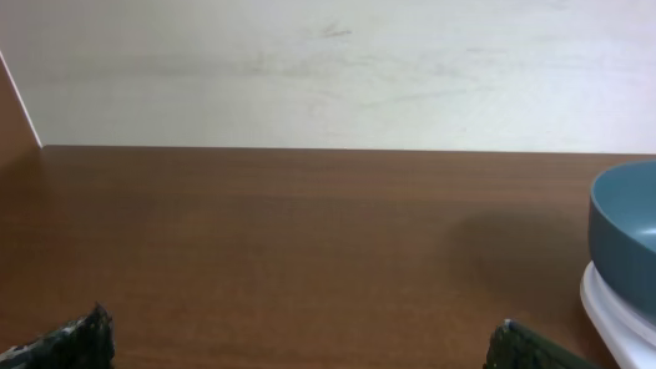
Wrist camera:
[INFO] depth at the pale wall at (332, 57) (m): 0.576
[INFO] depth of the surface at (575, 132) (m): 0.592
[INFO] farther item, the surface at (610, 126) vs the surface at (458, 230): surface at (610, 126)
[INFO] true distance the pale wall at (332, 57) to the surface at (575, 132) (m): 0.361
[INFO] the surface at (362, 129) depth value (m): 0.621
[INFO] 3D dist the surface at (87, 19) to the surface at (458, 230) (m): 0.588
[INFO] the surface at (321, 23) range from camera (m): 0.557
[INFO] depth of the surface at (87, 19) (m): 0.580
